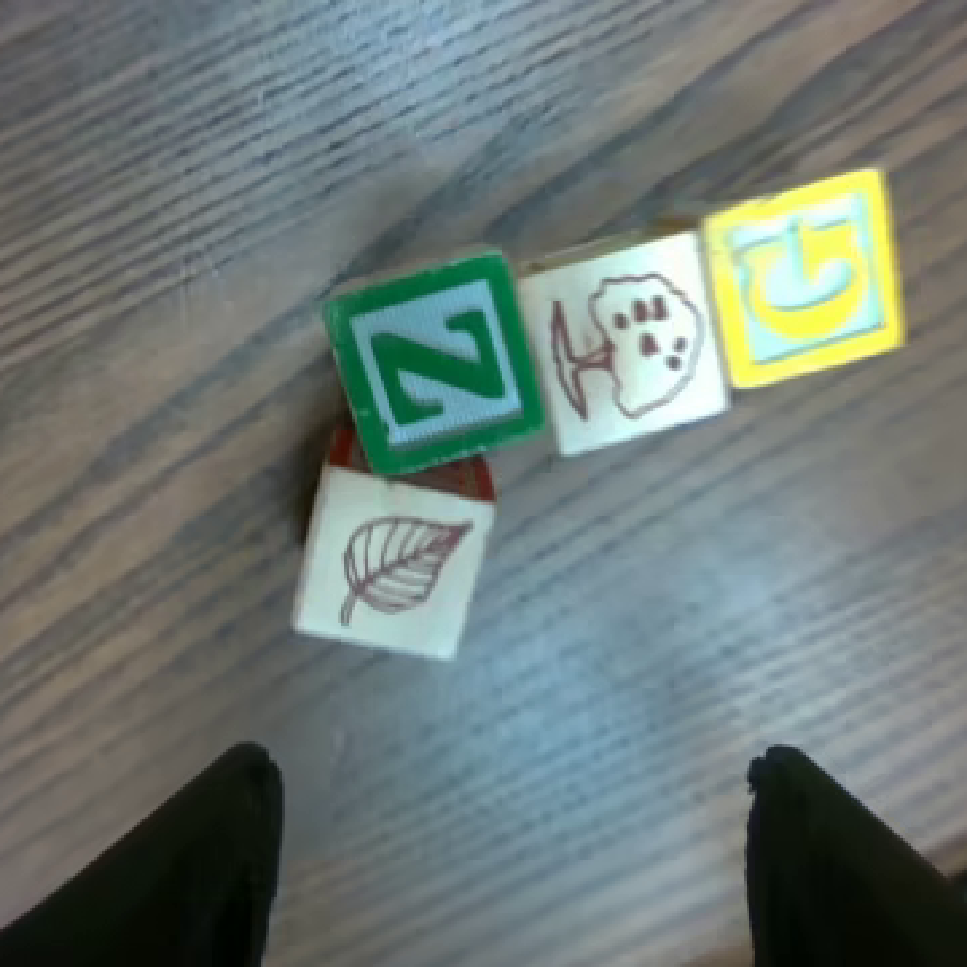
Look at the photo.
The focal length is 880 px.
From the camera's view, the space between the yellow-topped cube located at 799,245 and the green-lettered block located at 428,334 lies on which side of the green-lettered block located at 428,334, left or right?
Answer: right
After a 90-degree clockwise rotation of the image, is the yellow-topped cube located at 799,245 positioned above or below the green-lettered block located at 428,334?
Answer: below
